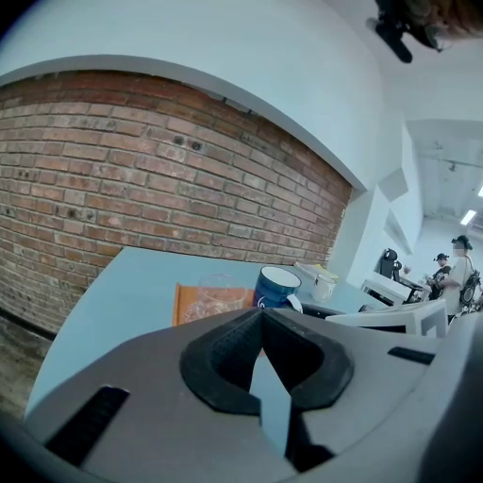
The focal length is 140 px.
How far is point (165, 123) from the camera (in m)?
0.39
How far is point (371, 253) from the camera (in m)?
0.99
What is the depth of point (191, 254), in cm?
58.1
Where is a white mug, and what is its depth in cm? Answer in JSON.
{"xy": [324, 287], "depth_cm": 48.0}
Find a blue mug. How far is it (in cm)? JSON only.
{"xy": [277, 286], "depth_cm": 21.1}
